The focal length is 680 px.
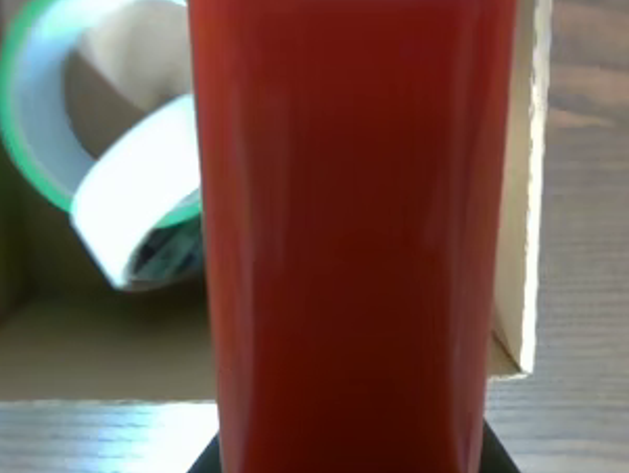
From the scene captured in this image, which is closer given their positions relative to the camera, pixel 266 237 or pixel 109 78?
pixel 266 237

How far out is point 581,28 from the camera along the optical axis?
27.6 cm

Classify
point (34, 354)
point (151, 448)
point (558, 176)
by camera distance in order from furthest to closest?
point (151, 448)
point (558, 176)
point (34, 354)

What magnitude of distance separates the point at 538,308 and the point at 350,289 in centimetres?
27.2

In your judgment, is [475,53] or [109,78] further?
[109,78]

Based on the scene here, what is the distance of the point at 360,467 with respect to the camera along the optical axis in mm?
62

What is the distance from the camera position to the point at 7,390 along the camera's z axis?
0.215 metres

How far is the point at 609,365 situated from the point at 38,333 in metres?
0.250

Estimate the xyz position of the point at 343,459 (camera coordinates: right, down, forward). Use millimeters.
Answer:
(3, 20, 62)

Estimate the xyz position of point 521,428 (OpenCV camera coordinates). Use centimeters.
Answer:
(9.9, 9.1, 32.6)

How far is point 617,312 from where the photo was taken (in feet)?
1.020

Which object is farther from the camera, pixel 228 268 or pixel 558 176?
pixel 558 176

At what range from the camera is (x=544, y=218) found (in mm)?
298

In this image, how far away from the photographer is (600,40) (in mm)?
277

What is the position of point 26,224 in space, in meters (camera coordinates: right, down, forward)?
(-0.121, -0.005, 0.289)

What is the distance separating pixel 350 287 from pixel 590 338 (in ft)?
0.949

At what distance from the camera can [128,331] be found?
256 millimetres

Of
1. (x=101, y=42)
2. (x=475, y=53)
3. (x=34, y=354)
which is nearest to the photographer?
(x=475, y=53)

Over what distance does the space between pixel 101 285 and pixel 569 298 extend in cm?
20.8

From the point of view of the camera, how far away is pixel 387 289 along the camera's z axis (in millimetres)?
57

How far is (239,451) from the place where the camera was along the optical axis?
0.063 meters

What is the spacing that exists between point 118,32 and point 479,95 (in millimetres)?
243

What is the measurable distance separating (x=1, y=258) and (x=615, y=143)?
26.0cm
